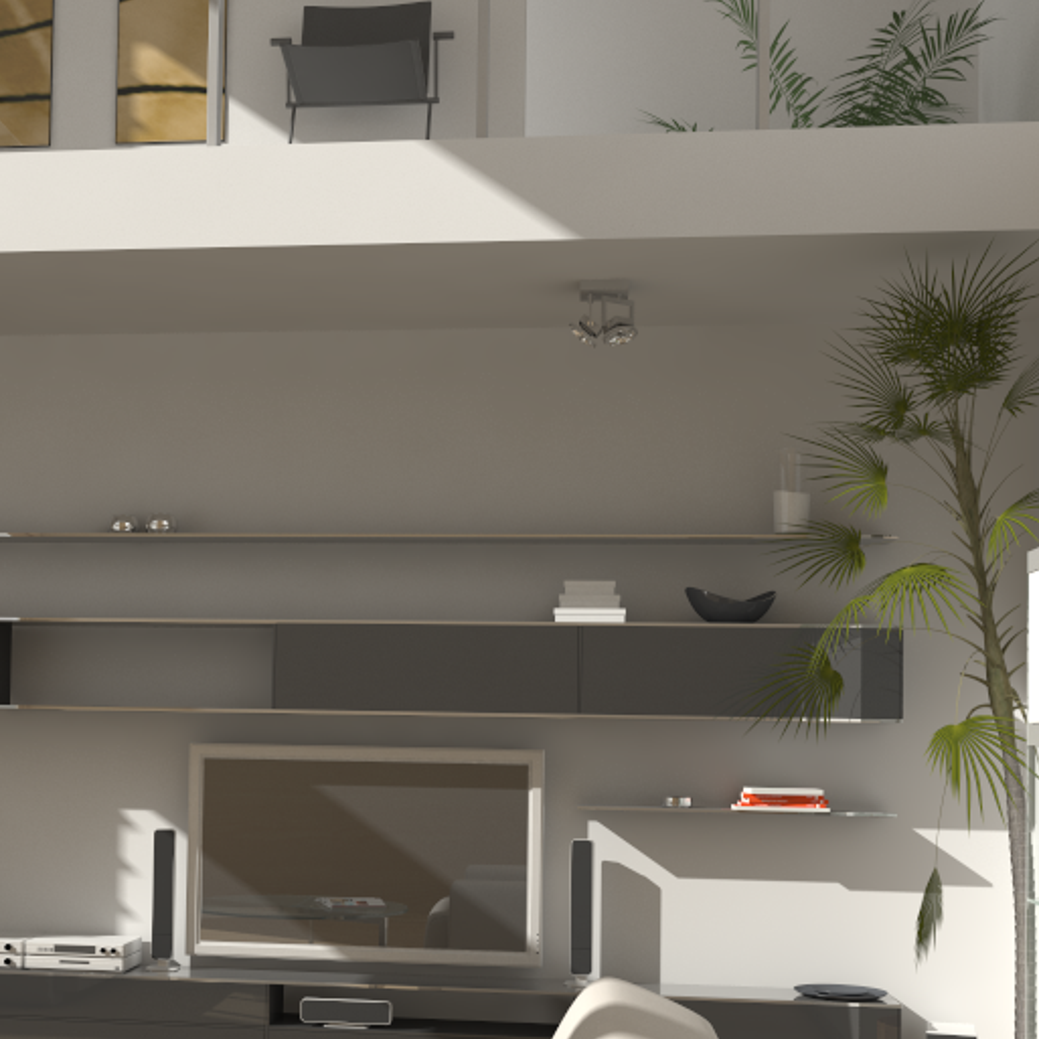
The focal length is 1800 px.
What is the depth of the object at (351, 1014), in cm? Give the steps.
Endpoints: (299, 1011), (392, 1015)
Actual size ≈ 31.0 cm
Size in pixels = √((392 - 299)² + (1015 - 1011)²) = 93 px
Depth = focal length × actual size / size in pixels = 1800 × 31.0 / 93 = 600.0 cm
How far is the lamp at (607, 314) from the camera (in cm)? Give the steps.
Endpoints: (569, 326), (635, 326)
Actual size ≈ 20.6 cm
Size in pixels = 635 - 569 = 66 px
Depth = focal length × actual size / size in pixels = 1800 × 20.6 / 66 = 561.8 cm
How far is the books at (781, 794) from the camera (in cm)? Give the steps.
Endpoints: (741, 793), (823, 794)
Actual size ≈ 27.0 cm
Size in pixels = √((823 - 741)² + (794 - 793)²) = 82 px
Depth = focal length × actual size / size in pixels = 1800 × 27.0 / 82 = 592.7 cm
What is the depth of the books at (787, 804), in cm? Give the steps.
Endpoints: (736, 803), (828, 805)
Actual size ≈ 30.4 cm
Size in pixels = √((828 - 736)² + (805 - 803)²) = 92 px
Depth = focal length × actual size / size in pixels = 1800 × 30.4 / 92 = 594.8 cm
